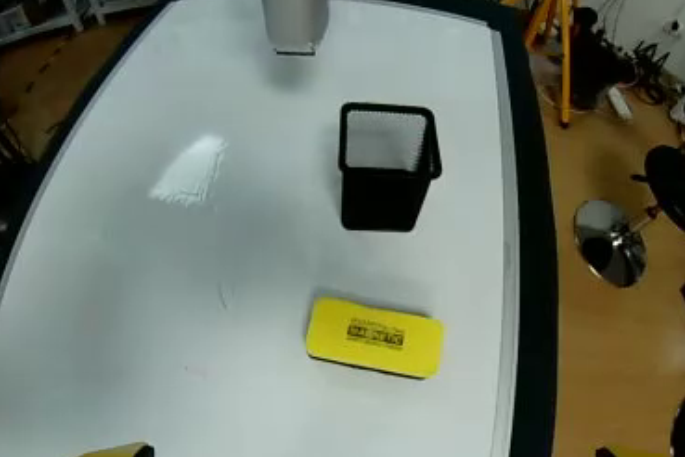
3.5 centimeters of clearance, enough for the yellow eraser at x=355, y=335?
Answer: no
